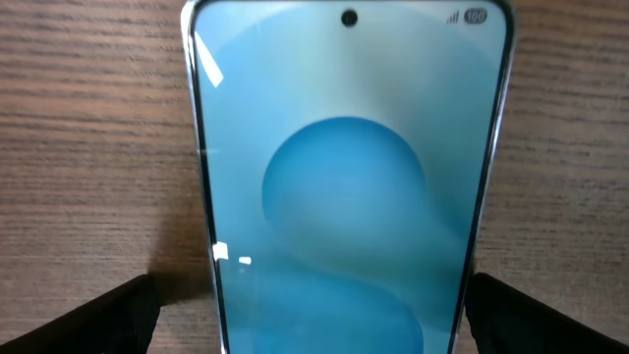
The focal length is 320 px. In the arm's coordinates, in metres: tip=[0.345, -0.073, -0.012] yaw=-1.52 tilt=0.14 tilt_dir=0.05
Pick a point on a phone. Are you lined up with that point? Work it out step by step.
Phone: at (348, 88)
Going straight down, the gripper lands at: (312, 290)
Offset right in the image ≈ 0.008 m
Offset up in the image ≈ 0.059 m
Image right, in the arm's axes = (cos(yaw), sin(yaw)) = (cos(-1.52), sin(-1.52)) = (0.051, -0.999)
Image up, in the arm's axes = (-sin(yaw), cos(yaw)) = (0.999, 0.051)
Move = offset right × image right + offset up × image up = 0.008 × (0.051, -0.999) + 0.059 × (0.999, 0.051) = (0.059, -0.005) m
Target = tip + move = (0.345, -0.073) + (0.059, -0.005) = (0.404, -0.078) m
Distance to move = √(0.059² + (-0.005)²) = 0.059 m
Lined up (within 0.02 m)? 0.059 ≥ 0.02, so no
